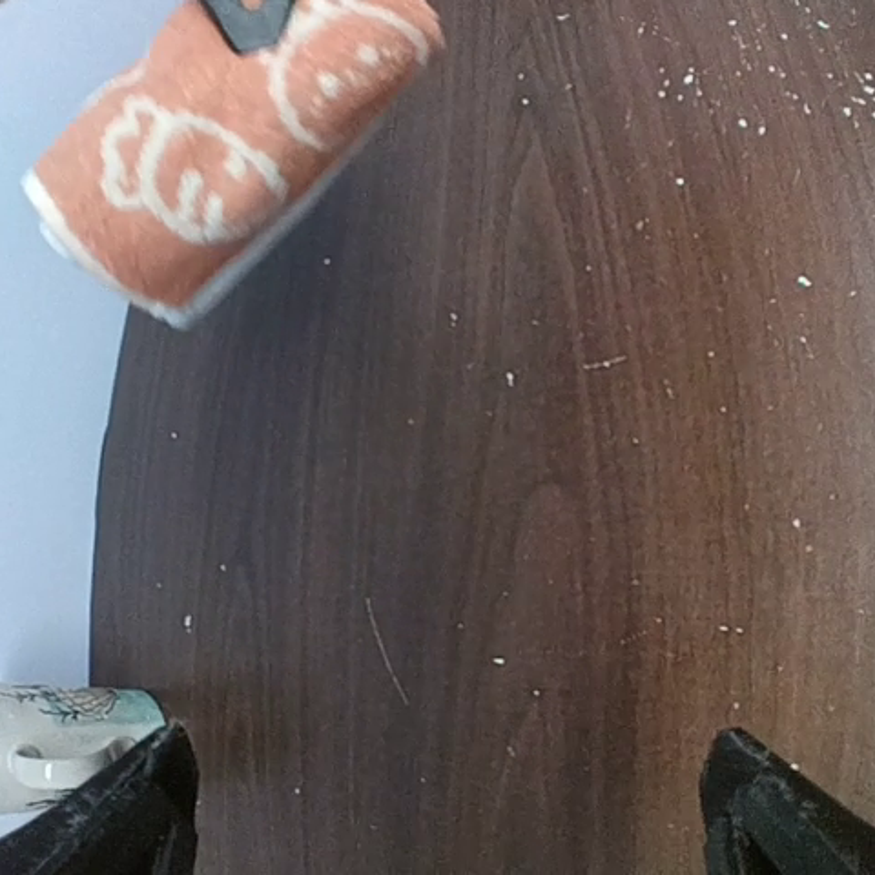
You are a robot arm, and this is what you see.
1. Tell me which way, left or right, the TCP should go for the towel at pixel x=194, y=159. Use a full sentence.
Compared with the jaws, the towel at pixel x=194, y=159 is off to the left.
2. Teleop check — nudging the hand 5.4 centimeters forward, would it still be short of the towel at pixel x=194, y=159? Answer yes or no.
Yes.
